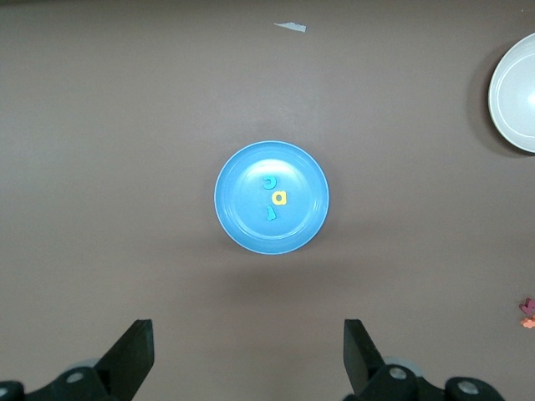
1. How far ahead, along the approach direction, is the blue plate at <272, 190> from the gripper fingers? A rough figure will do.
Along the tool axis, the blue plate at <272, 190> sits beyond the tool tip by 418 millimeters.
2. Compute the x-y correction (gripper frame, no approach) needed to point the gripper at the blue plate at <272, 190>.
The in-plane displacement from the gripper axis to the blue plate at <272, 190> amounts to 13 millimeters to the right and 51 millimeters up.
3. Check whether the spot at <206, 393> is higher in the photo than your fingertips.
No.
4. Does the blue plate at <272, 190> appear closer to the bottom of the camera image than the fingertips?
No.
